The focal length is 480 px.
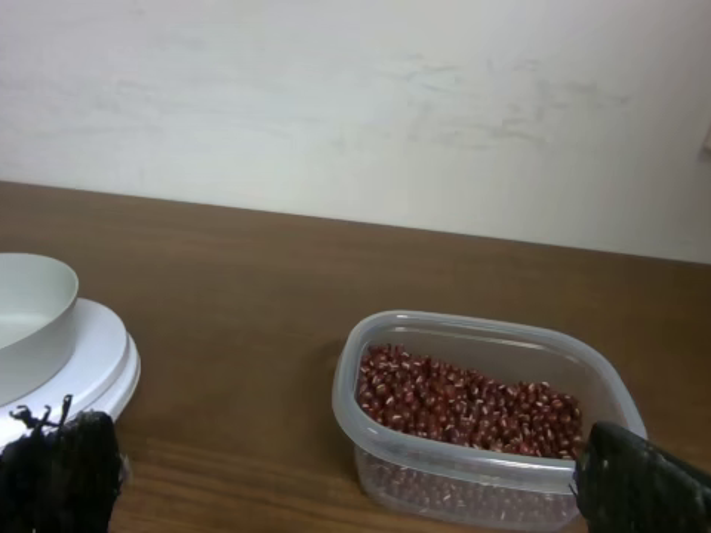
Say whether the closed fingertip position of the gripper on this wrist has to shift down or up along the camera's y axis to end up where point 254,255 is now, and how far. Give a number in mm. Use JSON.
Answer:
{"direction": "up", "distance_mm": 47}

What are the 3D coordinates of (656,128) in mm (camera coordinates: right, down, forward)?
(327, -151, 517)

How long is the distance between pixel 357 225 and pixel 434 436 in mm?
394

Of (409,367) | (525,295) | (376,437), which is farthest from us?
(525,295)

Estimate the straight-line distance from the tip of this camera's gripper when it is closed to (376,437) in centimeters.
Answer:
14.2

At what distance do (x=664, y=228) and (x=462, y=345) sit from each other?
0.404 metres

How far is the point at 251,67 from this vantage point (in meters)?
0.554

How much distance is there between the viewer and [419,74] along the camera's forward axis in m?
0.529

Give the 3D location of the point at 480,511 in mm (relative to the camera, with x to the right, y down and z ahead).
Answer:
(66, 128, 251)

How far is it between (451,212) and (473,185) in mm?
43

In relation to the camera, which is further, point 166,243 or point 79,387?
point 166,243

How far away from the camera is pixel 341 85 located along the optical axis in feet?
1.798

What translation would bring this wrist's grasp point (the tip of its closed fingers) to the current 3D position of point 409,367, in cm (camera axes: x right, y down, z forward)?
(3.3, 2.8, 20.2)

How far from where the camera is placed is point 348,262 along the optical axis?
1.738 feet

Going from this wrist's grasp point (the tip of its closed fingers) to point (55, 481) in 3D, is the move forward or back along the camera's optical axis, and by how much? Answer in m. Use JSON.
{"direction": "back", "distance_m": 0.020}

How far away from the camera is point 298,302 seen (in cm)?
45.4

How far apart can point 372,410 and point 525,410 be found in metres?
0.095

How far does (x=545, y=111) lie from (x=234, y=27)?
1.177ft

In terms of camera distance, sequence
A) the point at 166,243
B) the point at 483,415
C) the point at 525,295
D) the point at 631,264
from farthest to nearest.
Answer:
the point at 631,264, the point at 166,243, the point at 525,295, the point at 483,415

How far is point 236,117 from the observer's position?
23.05 inches

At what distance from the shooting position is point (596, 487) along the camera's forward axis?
0.296 feet

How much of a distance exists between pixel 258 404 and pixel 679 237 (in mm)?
532

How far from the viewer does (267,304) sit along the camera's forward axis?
0.448 m

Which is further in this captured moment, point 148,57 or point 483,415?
point 148,57

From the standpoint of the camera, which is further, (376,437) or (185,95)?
(185,95)

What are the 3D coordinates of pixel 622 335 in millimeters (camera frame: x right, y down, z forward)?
(247, 64, 442)

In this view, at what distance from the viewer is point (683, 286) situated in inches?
21.07
